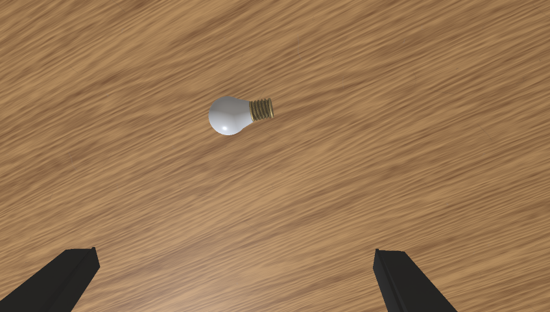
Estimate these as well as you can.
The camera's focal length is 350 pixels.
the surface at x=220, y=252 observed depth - 11.6 inches
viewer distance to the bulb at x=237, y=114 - 8.8 inches
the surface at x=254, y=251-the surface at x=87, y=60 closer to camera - the surface at x=87, y=60
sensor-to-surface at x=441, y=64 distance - 9.1 inches
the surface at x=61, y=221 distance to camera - 11.2 inches
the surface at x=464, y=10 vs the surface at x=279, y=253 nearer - the surface at x=464, y=10
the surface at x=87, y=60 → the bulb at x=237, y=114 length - 4.3 inches
